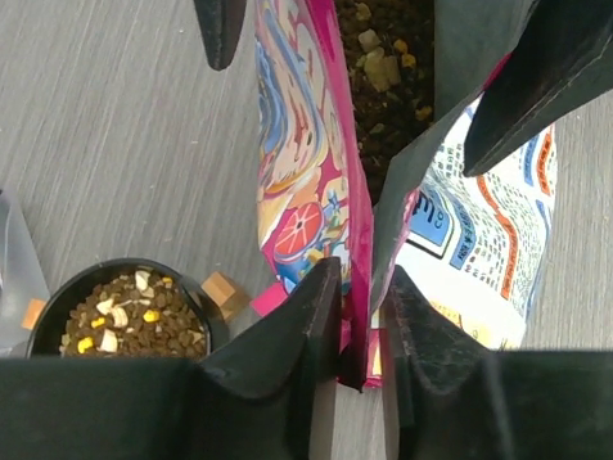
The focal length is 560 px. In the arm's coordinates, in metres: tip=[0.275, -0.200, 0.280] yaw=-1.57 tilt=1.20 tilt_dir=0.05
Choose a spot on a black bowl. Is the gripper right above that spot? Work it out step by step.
Black bowl: pixel (55, 315)
Spot straight below the gripper: (403, 346)
Offset right in the image ≈ -0.240 m
Offset up in the image ≈ 0.018 m
Image right, in the arm's axes = (cos(yaw), sin(yaw)) = (cos(-1.57), sin(-1.57)) = (0.001, -1.000)
Image up, in the arm's axes = (-sin(yaw), cos(yaw)) = (1.000, 0.001)
Move = offset right * image right + offset up * image up = -0.240 * (0.001, -1.000) + 0.018 * (1.000, 0.001) = (0.018, 0.240) m
Target = tip + move = (0.275, -0.200) + (0.018, 0.240) = (0.293, 0.040) m
Distance to move = sqrt(0.018^2 + 0.240^2) = 0.241 m
Lined up (within 0.02 m)? 0.241 >= 0.02, so no
